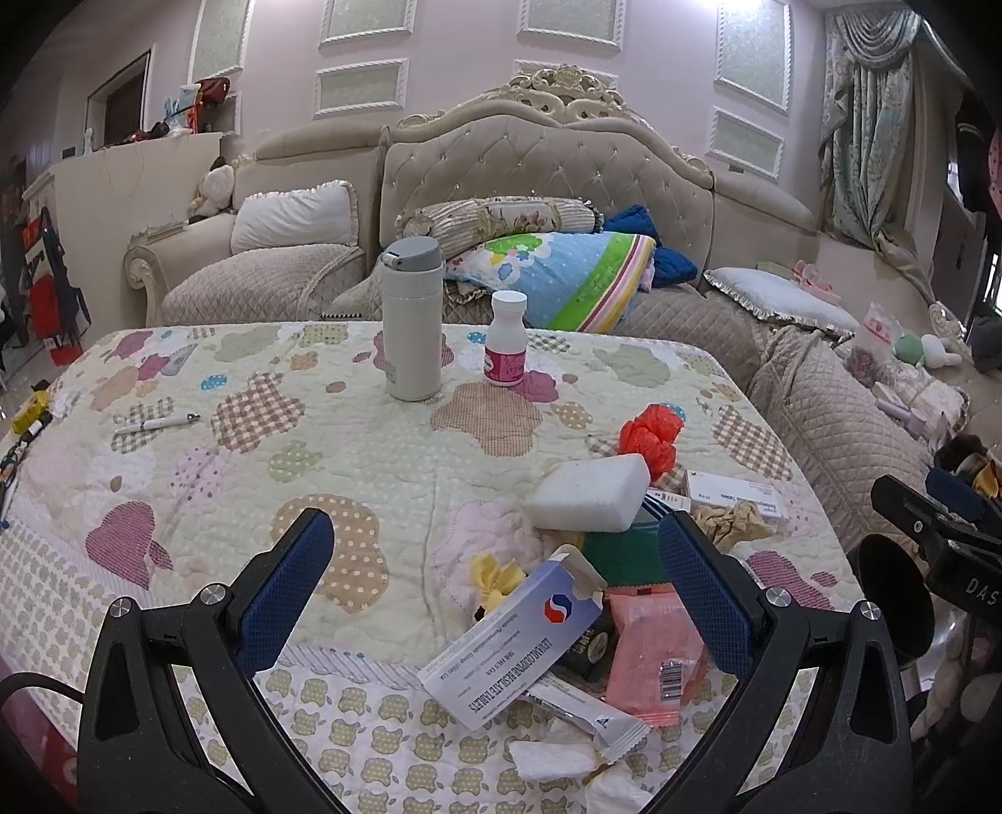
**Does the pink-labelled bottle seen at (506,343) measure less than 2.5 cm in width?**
no

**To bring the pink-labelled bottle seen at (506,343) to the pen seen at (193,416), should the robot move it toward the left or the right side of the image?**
left

